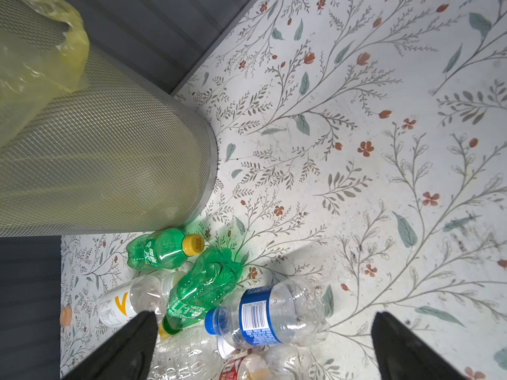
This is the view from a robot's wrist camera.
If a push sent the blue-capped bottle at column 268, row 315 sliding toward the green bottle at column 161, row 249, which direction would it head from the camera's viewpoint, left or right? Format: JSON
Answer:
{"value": "left"}
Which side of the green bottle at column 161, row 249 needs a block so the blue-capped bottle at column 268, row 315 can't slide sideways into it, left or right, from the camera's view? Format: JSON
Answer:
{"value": "right"}
